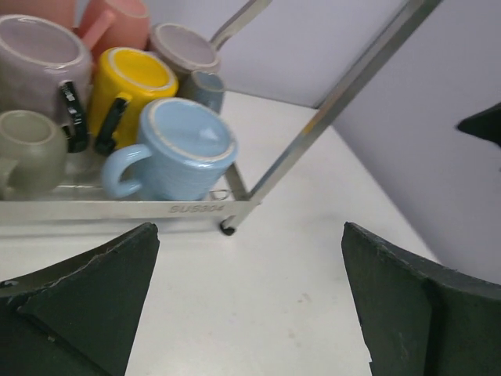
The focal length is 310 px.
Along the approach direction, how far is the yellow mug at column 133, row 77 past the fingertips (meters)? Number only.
0.206
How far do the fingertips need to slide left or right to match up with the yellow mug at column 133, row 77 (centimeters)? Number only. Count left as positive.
12.3
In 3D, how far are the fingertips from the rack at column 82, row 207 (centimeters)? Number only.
19.9
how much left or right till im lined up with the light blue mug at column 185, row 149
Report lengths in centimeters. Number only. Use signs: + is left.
6.3
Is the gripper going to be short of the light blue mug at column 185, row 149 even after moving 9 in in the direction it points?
No.
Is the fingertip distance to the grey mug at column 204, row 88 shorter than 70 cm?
Yes.
